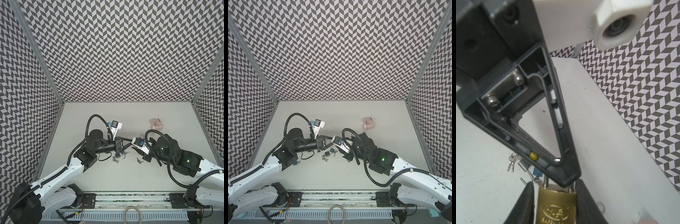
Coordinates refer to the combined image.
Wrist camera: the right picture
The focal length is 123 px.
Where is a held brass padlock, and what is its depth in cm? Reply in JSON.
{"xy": [556, 210], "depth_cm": 7.0}
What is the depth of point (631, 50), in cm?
53.9
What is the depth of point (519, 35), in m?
0.063
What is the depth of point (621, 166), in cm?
43.4
